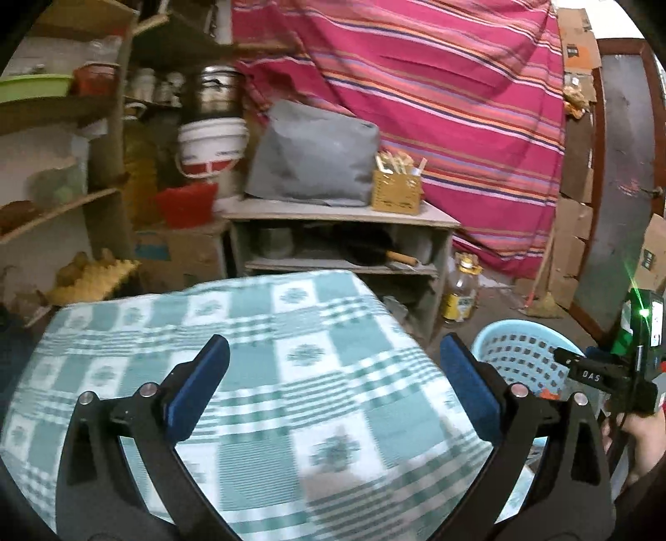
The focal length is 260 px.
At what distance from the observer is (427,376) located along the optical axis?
28.8 cm

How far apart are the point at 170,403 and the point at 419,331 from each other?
3.572 feet

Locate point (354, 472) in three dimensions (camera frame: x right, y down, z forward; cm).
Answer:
(1.9, 19.3, 18.1)

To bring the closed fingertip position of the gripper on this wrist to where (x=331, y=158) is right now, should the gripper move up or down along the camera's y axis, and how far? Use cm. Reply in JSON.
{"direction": "up", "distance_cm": 38.0}

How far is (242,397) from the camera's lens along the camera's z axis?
260 mm

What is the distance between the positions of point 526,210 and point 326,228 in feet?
3.643

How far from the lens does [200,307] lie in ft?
1.350

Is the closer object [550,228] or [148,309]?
[148,309]

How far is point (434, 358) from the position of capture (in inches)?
37.97

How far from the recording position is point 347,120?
0.753 meters

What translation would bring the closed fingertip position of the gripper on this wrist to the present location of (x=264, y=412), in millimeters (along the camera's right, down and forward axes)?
(-76, 128, 114)

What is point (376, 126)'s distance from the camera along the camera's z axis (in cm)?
76.1

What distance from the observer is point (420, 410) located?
0.803ft

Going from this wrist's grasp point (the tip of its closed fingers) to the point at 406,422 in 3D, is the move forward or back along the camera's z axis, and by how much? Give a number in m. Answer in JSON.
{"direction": "forward", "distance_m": 0.101}

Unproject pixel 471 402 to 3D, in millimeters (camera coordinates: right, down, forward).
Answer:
(51, 50, 75)

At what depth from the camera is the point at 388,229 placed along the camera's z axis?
3.331 ft

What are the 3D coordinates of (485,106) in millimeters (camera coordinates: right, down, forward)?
(746, -779, 920)

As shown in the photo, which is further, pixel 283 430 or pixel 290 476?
pixel 283 430

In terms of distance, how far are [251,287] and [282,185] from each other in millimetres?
557

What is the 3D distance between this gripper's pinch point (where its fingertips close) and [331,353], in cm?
22.4

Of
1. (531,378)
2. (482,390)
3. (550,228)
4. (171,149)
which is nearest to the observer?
(482,390)

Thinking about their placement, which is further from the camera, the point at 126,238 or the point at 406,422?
the point at 126,238

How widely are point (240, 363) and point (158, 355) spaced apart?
13.4cm

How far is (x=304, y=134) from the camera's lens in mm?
771

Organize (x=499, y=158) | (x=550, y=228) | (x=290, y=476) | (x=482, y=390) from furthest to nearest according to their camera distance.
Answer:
(x=550, y=228) → (x=499, y=158) → (x=290, y=476) → (x=482, y=390)

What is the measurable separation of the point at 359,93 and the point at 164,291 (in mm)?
1087

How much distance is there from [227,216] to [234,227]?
0.045 metres
